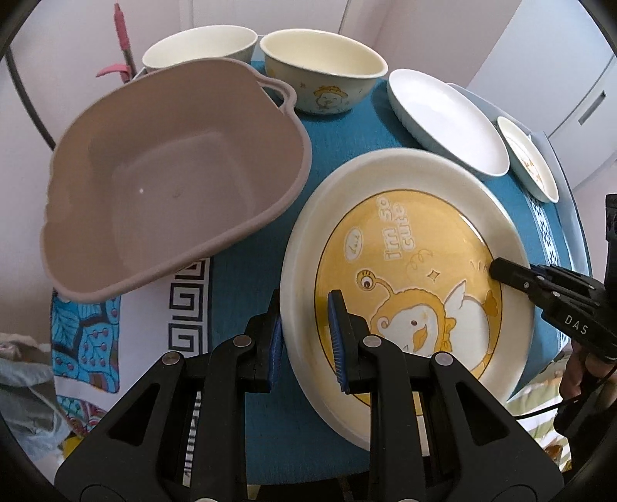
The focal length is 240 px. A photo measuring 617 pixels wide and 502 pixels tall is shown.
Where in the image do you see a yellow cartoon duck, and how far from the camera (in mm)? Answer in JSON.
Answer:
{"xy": [412, 307], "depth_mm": 139}

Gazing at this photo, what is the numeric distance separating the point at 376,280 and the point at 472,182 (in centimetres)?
10.7

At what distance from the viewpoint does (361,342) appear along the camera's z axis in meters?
0.077

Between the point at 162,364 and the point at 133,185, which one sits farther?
the point at 133,185

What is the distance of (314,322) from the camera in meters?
0.119

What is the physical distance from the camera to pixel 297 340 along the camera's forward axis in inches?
3.81

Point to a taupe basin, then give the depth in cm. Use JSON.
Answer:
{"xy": [166, 182], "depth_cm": 15.2}

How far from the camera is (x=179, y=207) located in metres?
0.148

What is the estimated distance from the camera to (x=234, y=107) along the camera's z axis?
15.1cm

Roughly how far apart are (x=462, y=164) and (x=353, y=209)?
14.0 centimetres

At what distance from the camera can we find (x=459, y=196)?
0.151m

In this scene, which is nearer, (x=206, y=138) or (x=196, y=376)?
(x=196, y=376)

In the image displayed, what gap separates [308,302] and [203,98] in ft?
0.568

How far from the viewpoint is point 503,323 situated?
0.133m

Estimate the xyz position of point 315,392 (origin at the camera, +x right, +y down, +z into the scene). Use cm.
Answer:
(0.3, 6.3, 9.3)

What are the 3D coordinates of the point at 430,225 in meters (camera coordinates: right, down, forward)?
(0.088, -0.020, 0.154)

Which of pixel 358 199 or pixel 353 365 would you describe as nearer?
pixel 353 365

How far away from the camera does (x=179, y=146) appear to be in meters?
0.162

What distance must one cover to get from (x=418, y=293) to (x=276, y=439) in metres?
0.133
